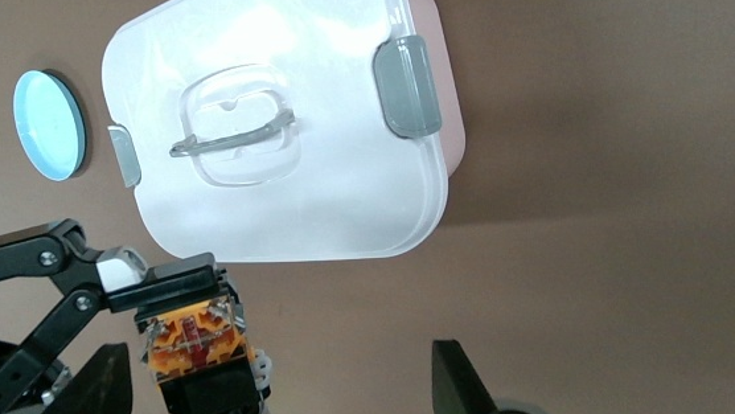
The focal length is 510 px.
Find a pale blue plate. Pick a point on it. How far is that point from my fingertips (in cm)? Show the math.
Where the fingertips would meet: pixel (281, 351), depth ≈ 16.4 cm
Pale blue plate: pixel (45, 110), depth ≈ 83.8 cm
Forward = object depth - fingertip depth = 83.8 - 16.4 = 67.4 cm
Right of the fingertips ≈ -43.4 cm
Down from the fingertips ≈ -14.9 cm
Distance = √(forward² + right² + down²) = √(67.4² + (-43.4)² + (-14.9)²) = 81.5 cm
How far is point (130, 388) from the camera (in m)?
0.151
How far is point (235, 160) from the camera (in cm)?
43.5
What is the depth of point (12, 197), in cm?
101.3
